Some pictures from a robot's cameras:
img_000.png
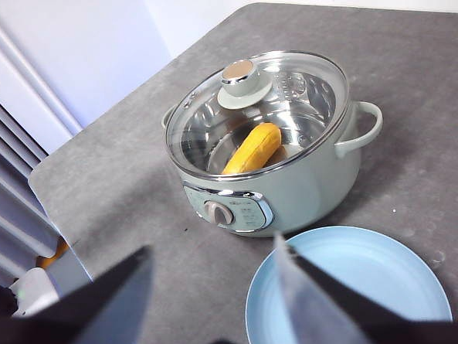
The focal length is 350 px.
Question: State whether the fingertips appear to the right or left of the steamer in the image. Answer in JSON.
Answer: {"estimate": "left"}

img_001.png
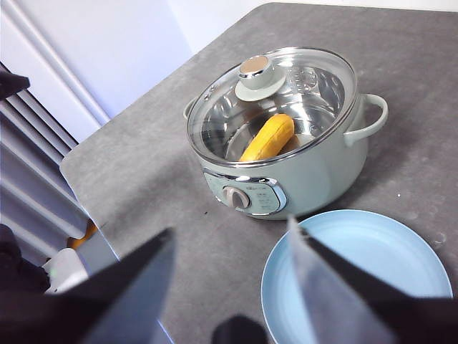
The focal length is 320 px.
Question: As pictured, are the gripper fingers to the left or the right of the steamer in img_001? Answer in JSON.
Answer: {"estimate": "left"}

